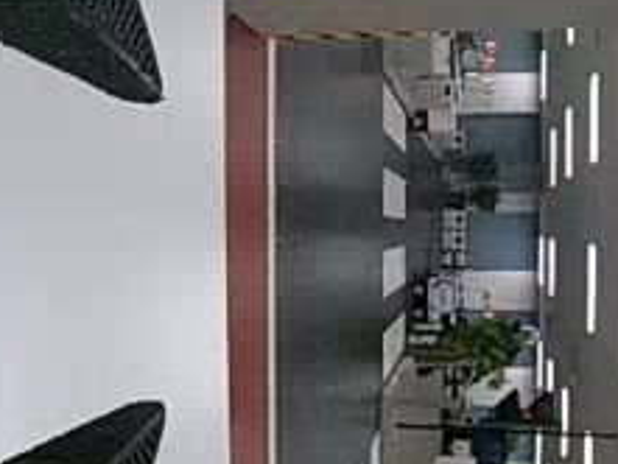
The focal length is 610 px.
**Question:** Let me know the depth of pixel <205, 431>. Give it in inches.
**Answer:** 22.5 in

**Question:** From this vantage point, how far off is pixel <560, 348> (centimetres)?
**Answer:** 837.1 cm

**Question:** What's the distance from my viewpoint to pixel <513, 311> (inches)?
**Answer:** 347.8 in

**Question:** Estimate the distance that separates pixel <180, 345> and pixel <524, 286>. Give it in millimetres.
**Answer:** 8923 mm

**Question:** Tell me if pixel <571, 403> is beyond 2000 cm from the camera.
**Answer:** No

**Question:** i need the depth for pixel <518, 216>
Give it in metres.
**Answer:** 8.742 m

